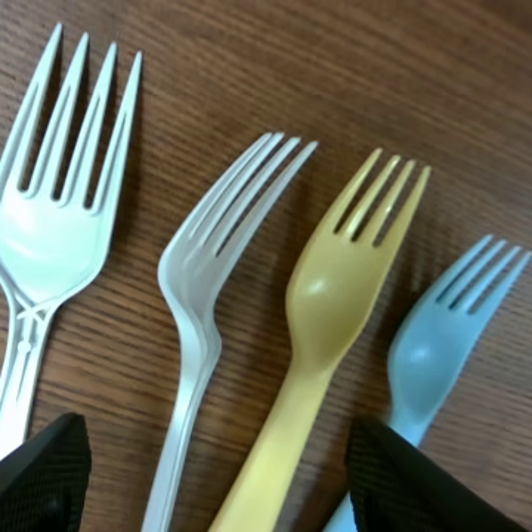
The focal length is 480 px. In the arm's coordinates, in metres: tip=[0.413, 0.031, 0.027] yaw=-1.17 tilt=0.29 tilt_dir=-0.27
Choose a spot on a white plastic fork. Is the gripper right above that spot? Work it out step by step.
White plastic fork: pixel (46, 234)
Where the gripper would land: (194, 361)
Gap right in the picture ≈ -0.035 m
Gap up in the picture ≈ 0.037 m
Picture right, in the arm's axes = (cos(yaw), sin(yaw)) = (cos(-1.17), sin(-1.17)) = (0.390, -0.921)
Picture up, in the arm's axes = (-sin(yaw), cos(yaw)) = (0.921, 0.390)
Move = gap right × picture right + gap up × picture up = -0.035 × (0.390, -0.921) + 0.037 × (0.921, 0.390) = (0.020, 0.047) m
Target = tip + move = (0.413, 0.031) + (0.020, 0.047) = (0.433, 0.078) m
Distance to move = √(0.020² + 0.047²) = 0.051 m
Lined up (within 0.02 m)? 0.051 ≥ 0.02, so no
